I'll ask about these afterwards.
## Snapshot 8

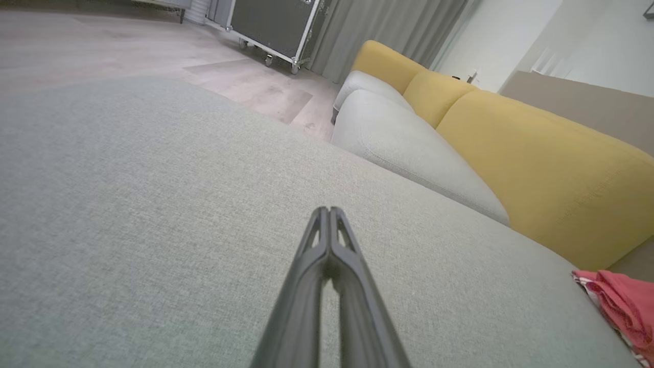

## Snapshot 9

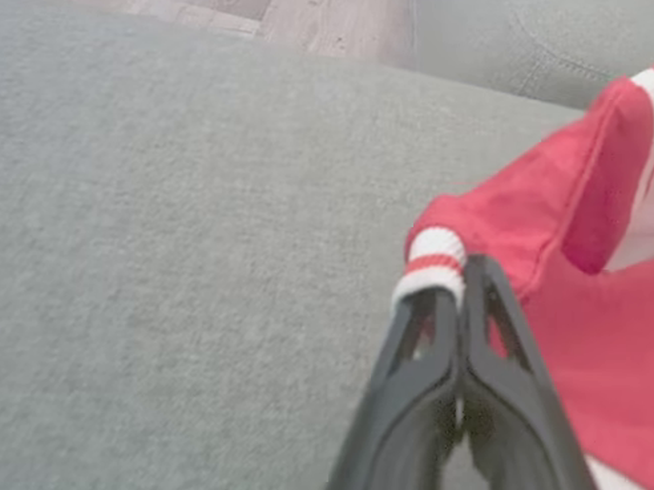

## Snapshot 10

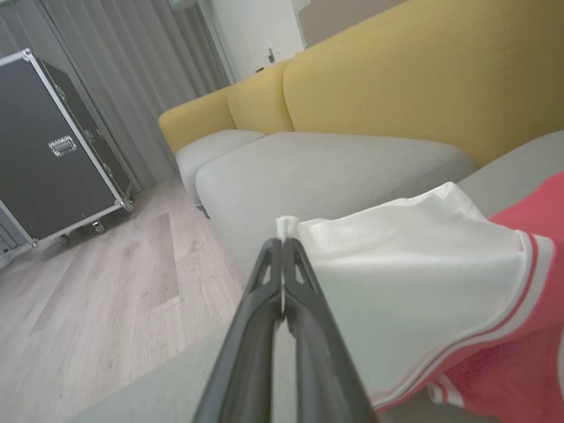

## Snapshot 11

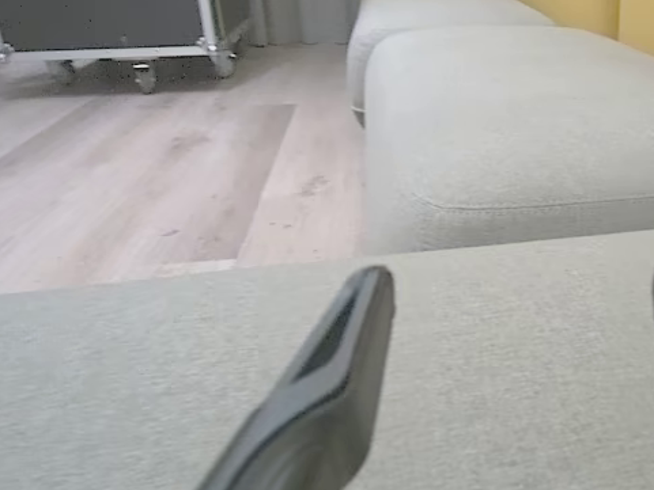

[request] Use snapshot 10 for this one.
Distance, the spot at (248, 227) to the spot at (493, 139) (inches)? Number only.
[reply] 23.7
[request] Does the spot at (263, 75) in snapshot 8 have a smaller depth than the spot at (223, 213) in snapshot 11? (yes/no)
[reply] no
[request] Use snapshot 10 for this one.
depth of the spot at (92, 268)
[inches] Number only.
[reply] 66.0
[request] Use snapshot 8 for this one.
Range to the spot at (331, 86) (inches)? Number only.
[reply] 121.3
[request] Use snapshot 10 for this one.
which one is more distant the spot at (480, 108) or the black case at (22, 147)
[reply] black case at (22, 147)
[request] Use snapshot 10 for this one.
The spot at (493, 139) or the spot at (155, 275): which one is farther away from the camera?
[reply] spot at (155, 275)
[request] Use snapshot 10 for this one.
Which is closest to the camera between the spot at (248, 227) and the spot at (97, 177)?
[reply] spot at (248, 227)
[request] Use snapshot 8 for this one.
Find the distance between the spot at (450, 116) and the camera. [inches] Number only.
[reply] 60.1
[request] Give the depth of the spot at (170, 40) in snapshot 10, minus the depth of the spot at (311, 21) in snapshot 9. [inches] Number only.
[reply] 71.7
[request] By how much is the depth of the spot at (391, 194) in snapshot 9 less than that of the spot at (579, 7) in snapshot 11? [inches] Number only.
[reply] 56.4
